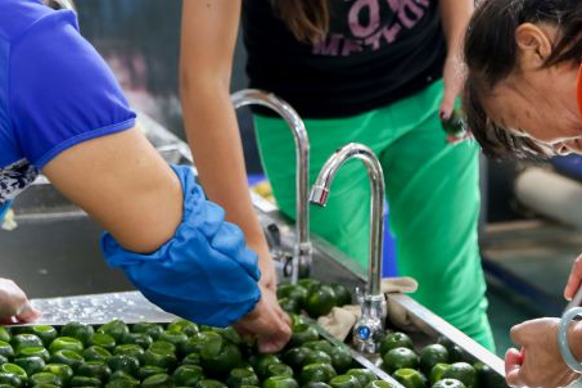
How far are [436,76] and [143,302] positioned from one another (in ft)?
3.45

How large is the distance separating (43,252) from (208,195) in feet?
2.99

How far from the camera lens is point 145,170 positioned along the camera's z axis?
2.03 metres

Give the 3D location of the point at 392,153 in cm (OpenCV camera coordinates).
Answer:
(26, -10, 336)

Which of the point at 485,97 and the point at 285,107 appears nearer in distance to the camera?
the point at 485,97

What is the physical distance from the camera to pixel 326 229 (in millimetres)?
3228

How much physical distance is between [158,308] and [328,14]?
2.55 ft

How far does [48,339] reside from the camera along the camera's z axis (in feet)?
8.28

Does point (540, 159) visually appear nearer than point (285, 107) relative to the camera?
Yes

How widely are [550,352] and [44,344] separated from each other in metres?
1.00

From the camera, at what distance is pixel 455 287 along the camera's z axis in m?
3.30

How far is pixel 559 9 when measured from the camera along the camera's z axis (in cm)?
189

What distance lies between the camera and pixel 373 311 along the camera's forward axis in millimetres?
2595

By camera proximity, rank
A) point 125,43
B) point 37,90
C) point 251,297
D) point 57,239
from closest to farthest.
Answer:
point 37,90
point 251,297
point 57,239
point 125,43

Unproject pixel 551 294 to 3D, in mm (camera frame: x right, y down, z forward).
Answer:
(1165, 451, 5760)

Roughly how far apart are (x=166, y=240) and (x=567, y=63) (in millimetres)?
704

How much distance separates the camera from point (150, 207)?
206cm

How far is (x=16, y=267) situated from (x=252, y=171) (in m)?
2.53

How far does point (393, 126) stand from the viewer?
10.7 feet

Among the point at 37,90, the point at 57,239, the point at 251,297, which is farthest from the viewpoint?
the point at 57,239

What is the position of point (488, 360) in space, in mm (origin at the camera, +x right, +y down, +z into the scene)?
(361, 304, 2357)

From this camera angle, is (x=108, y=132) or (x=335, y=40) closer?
(x=108, y=132)

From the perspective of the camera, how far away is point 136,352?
2.45m
